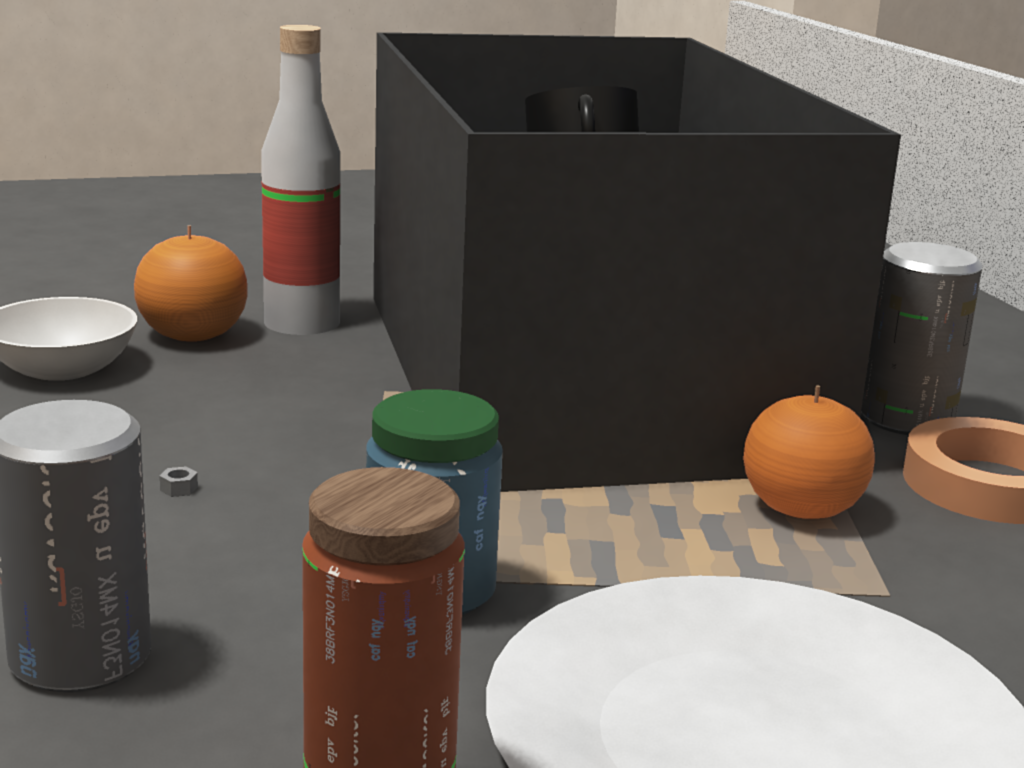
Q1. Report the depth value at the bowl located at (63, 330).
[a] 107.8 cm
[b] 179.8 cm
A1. a

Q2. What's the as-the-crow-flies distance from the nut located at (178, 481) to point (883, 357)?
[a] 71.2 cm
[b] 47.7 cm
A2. b

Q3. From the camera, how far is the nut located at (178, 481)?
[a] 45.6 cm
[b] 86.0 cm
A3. b

